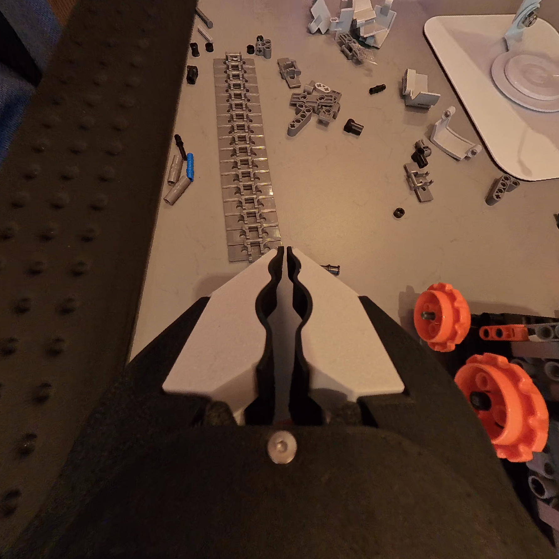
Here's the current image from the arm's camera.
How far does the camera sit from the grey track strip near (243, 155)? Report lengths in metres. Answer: 0.204
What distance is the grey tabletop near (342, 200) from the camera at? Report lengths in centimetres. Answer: 19.9
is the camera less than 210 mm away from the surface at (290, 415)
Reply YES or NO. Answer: YES
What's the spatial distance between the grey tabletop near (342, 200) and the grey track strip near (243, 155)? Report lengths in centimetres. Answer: 8.9
